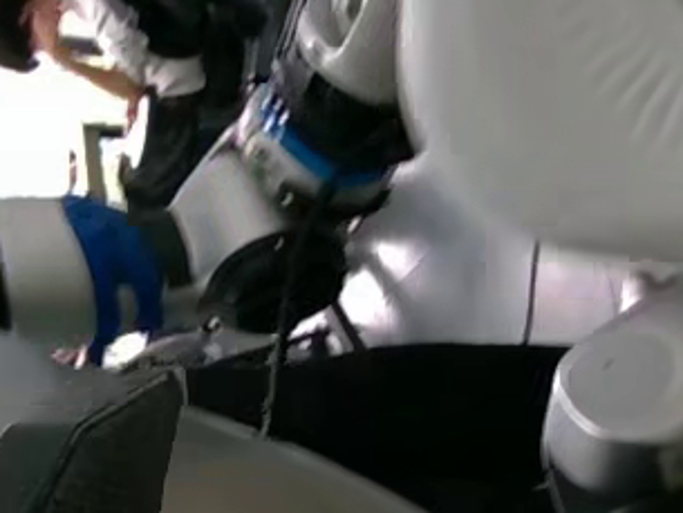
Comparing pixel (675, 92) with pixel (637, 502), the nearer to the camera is pixel (675, 92).
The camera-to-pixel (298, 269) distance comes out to 37.9 cm.
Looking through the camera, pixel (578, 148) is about 7.6 cm away.
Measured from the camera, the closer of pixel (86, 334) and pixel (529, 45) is pixel (529, 45).
